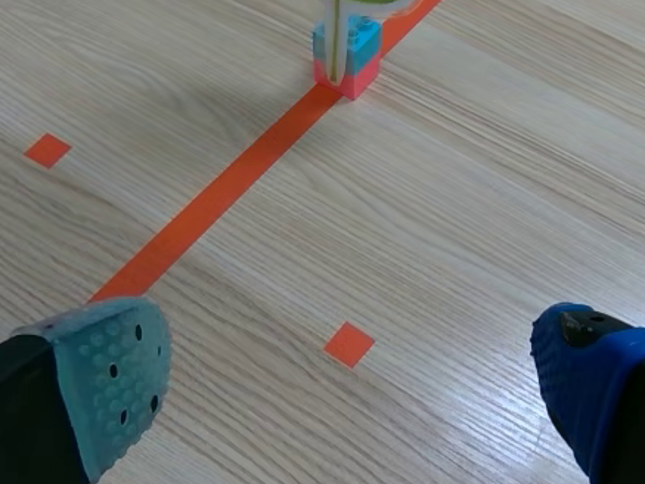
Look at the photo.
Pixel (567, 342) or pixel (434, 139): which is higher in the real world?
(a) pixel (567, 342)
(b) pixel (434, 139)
(a)
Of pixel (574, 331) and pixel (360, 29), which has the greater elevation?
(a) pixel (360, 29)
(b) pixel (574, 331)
(b)
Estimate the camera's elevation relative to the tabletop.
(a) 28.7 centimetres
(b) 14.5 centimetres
(a)
